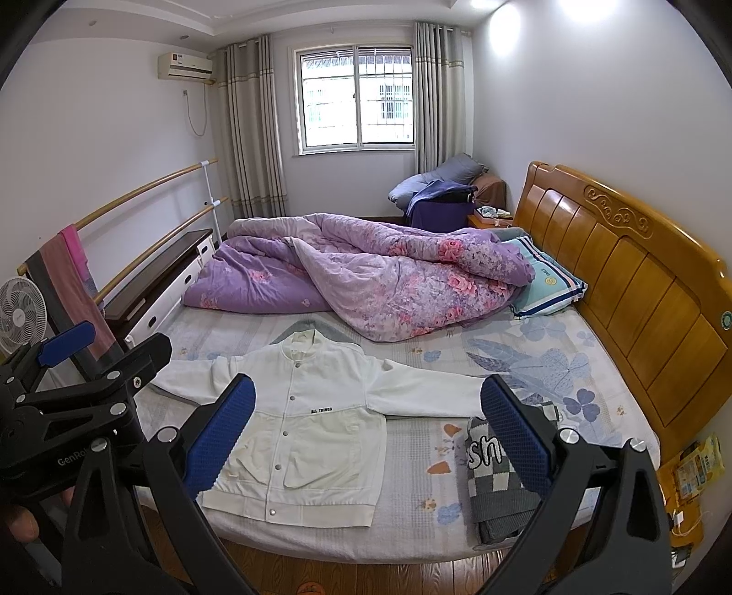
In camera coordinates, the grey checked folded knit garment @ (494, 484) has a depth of 0.517 metres.
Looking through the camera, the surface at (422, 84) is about 2.503 metres away.
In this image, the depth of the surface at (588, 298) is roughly 1.021 metres.
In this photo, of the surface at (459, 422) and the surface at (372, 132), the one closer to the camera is the surface at (459, 422).
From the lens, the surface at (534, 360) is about 0.920 metres away.
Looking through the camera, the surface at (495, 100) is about 2.082 metres away.
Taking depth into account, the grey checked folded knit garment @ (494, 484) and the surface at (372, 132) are 3.593 metres apart.
